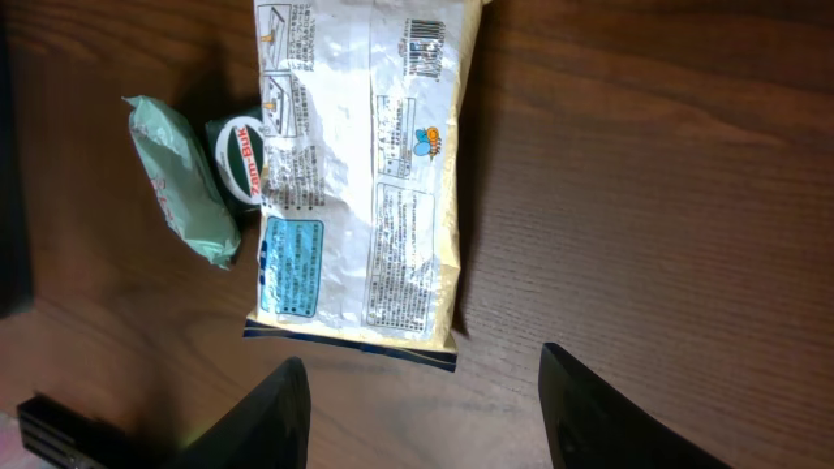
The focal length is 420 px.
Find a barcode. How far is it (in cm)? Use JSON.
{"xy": [424, 31], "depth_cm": 18.9}
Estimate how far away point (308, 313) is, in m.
0.247
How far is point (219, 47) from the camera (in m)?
0.287
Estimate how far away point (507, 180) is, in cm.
23.4
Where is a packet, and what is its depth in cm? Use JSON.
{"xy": [362, 59], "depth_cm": 19.7}
